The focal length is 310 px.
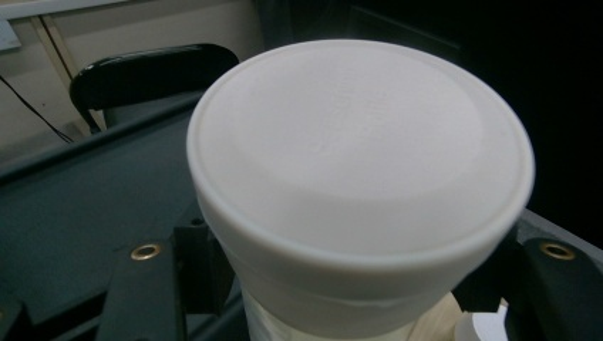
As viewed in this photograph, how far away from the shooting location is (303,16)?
1.45 meters

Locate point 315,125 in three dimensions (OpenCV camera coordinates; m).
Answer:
(0.003, -0.010, 0.066)

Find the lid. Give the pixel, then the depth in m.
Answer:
[356, 142], 0.063 m

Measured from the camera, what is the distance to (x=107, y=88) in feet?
2.58

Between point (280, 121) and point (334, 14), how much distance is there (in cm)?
142.5

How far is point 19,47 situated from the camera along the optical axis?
105.7cm

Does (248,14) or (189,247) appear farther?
(248,14)

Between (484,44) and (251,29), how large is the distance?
1286 millimetres

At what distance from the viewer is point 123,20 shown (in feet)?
4.08

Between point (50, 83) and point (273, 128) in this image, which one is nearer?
point (273, 128)

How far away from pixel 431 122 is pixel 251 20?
1850 mm

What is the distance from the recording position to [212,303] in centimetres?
7.7

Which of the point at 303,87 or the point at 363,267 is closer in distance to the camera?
the point at 363,267

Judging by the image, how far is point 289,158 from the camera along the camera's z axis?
6.1 centimetres

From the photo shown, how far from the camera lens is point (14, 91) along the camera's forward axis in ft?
3.66

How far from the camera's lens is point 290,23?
59.05 inches

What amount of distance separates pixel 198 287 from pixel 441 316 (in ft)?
1.52

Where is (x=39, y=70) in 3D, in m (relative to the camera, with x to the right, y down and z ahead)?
(-0.970, -0.372, 1.132)
